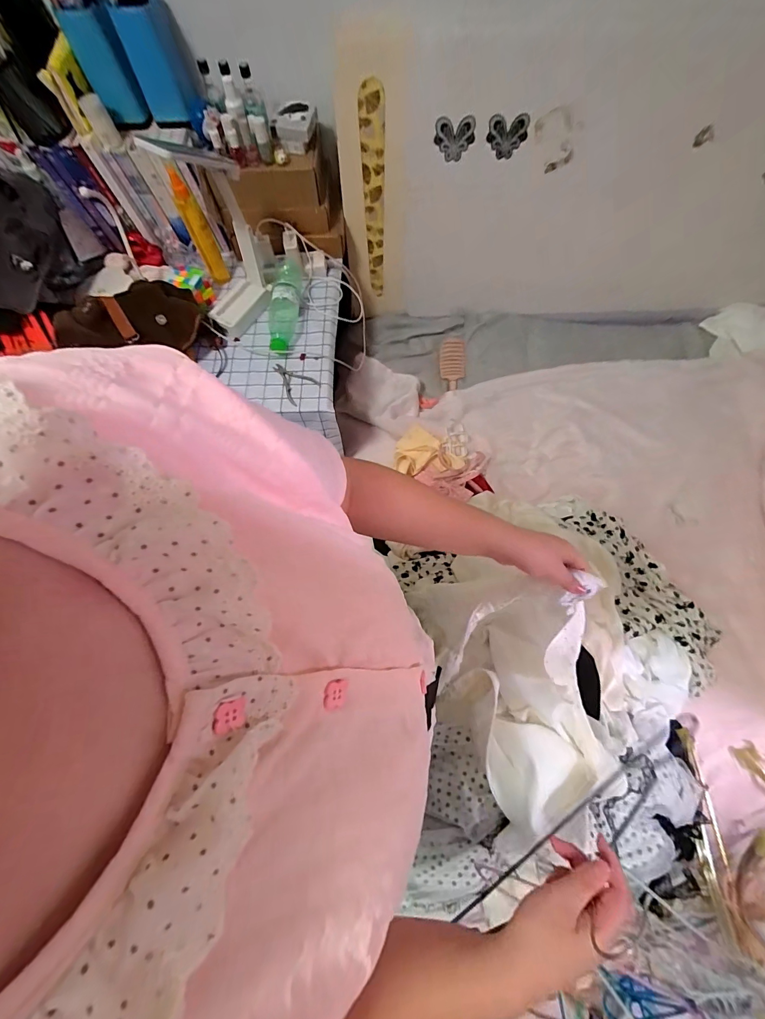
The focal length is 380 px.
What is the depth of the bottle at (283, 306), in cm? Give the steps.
Endpoints: (291, 258), (277, 354)
Actual span ≈ 21.1 cm
Span in pixels = √((291 − 277)² + (354 − 258)²) = 97 px
Depth = focal length × actual span ÷ span in pixels = 380 × 21.1 ÷ 97 = 82.7 cm
